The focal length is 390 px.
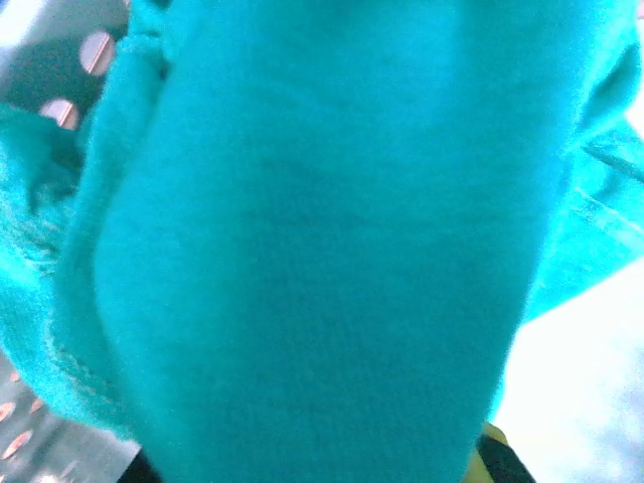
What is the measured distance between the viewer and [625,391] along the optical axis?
134 mm

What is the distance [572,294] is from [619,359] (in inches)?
1.15

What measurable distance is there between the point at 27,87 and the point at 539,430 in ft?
0.748

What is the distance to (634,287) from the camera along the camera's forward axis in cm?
13.7

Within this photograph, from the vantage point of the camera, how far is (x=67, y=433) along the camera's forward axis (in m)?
0.134

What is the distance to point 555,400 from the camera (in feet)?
0.441

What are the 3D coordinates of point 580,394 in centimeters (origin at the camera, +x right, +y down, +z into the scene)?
(9.0, 5.3, 13.4)

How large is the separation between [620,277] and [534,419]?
0.058m

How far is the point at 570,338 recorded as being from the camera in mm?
136

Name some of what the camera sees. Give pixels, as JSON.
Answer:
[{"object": "teal t-shirt", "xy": [322, 231]}]

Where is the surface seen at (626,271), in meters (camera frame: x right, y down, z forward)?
(0.107, 0.011, 0.136)

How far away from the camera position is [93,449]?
13.4cm

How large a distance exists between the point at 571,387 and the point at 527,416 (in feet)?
0.060

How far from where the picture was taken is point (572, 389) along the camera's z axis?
0.135 metres

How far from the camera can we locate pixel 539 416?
13.4 cm
